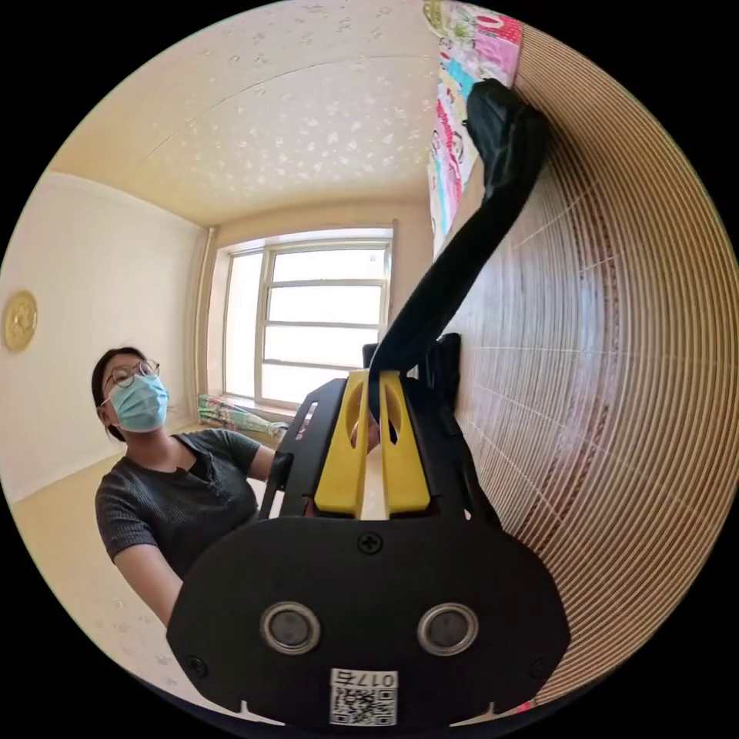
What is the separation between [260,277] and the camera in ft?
6.988

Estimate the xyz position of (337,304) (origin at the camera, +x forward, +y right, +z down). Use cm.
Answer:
(215.8, -35.3, -75.2)

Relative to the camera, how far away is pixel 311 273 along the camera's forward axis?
7.020 feet

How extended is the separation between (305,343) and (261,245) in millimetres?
1292

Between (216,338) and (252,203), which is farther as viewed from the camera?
(216,338)

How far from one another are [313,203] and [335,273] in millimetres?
784

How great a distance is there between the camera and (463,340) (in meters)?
0.738

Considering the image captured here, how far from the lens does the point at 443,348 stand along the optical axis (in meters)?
0.787

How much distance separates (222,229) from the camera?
1916mm

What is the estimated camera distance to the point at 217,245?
1.957m

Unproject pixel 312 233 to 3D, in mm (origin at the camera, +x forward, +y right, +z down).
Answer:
(1844, -594, -1433)

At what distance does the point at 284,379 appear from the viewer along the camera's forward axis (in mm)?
2388

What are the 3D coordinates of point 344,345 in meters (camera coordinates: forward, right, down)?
(2.224, -0.281, -0.330)

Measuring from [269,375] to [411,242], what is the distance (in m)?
2.091

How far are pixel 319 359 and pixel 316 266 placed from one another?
1.020 m

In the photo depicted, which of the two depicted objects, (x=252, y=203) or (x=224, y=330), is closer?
(x=252, y=203)

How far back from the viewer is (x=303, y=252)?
2.113m

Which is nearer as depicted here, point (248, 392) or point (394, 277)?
point (394, 277)

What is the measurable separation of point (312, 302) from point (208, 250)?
157.0 cm

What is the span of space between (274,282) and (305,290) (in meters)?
0.397

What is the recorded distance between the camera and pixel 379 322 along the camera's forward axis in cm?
209.7
